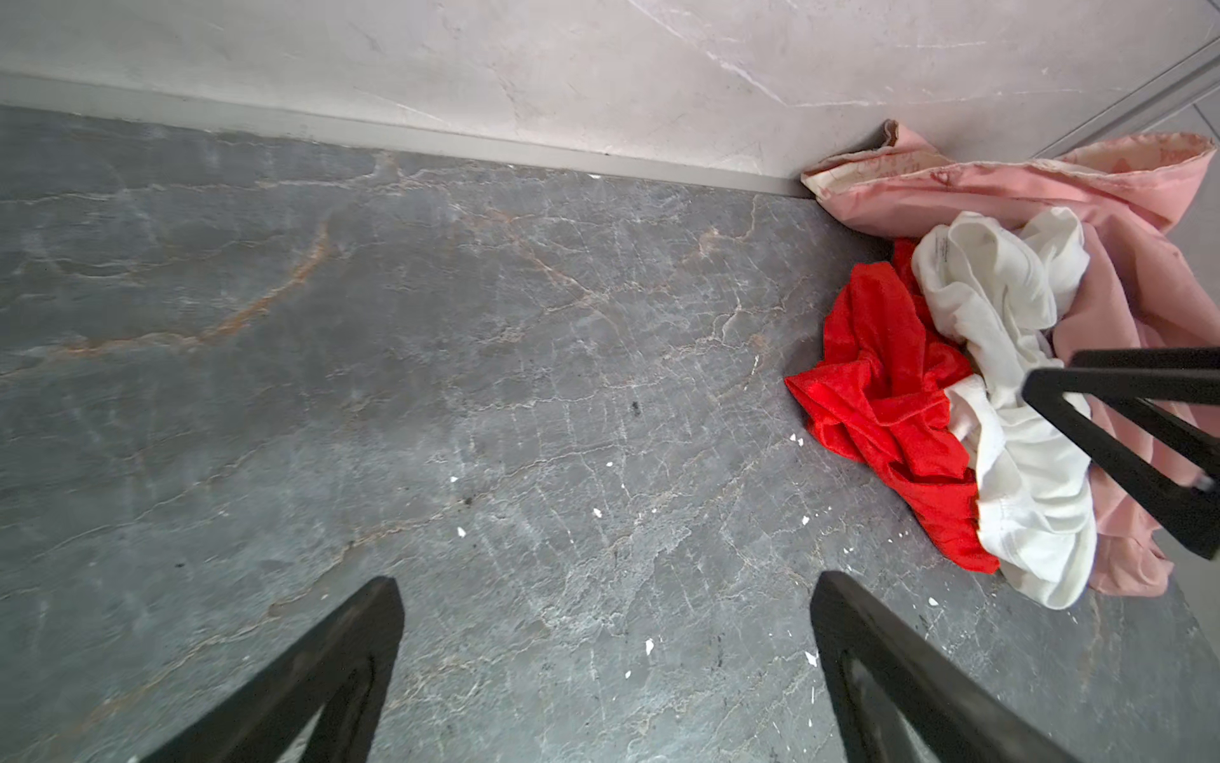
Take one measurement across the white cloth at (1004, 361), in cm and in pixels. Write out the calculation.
Actual span ≈ 26.4 cm
Opposite edges: (998, 223), (1016, 587)
Apparent span = √((1016 - 998)² + (587 - 223)²) = 364 px
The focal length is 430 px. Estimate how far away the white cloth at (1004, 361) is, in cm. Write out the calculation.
Distance = focal length × actual span / apparent span = 430 × 26.4 / 364 = 31.2 cm
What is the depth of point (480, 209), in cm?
27.9
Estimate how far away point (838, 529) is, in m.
0.303
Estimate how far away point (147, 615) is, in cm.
16.0
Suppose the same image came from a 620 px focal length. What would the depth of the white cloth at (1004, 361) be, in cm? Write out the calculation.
Distance = focal length × actual span / apparent span = 620 × 26.4 / 364 = 45.0 cm
